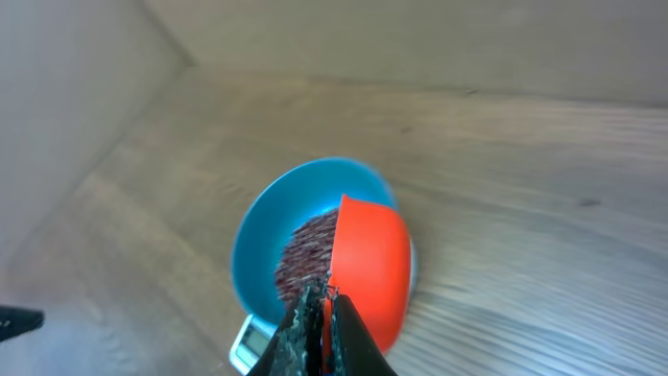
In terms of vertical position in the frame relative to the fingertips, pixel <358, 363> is further down.
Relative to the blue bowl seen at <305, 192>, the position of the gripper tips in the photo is lower.
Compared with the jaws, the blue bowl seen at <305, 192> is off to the left.
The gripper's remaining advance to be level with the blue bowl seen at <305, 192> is 26.9 cm.
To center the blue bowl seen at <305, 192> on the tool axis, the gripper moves 3.1 cm left and 9.2 cm down.
